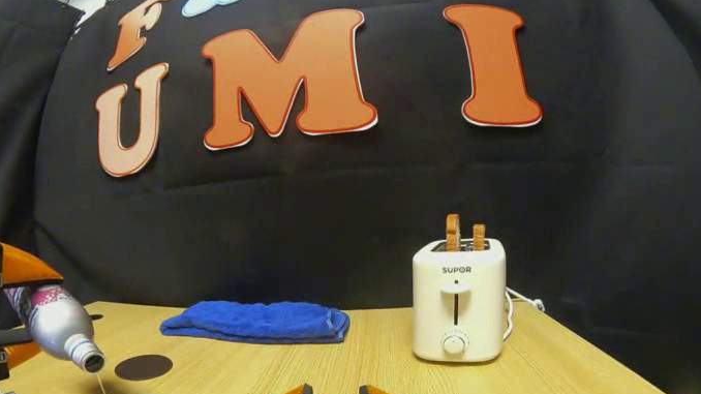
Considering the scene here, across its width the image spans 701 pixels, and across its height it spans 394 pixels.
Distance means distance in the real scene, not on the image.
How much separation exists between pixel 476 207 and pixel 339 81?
0.354 metres

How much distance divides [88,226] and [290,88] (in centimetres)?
71.7

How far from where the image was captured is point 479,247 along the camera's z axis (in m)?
0.397

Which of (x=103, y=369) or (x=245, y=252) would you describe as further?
(x=245, y=252)

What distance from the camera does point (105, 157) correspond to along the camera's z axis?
0.744 meters

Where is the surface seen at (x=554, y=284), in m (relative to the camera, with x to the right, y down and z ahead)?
(0.383, 0.167, 0.509)

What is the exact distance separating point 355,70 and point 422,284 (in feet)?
1.445

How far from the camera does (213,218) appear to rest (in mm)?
659

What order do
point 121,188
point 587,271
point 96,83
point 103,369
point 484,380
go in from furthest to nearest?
point 96,83, point 121,188, point 587,271, point 103,369, point 484,380

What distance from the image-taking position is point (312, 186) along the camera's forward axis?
61.2cm

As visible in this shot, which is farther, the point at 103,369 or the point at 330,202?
the point at 330,202

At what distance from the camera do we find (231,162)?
0.653 m

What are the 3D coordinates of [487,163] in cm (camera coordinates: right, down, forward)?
(23.2, -7.0, 52.7)

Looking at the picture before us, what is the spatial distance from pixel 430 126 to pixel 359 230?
0.245 meters

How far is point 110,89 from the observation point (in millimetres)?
769

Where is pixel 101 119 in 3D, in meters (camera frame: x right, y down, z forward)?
(-0.726, -0.300, 0.760)

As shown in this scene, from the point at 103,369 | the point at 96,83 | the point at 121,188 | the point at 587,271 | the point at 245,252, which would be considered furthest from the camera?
the point at 96,83

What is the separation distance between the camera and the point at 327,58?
59.0 centimetres

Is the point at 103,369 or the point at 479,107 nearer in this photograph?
the point at 103,369

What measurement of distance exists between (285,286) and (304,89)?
44.5 centimetres

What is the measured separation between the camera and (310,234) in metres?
0.618

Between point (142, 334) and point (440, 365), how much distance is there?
1.773 ft

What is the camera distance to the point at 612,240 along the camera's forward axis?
1.500ft
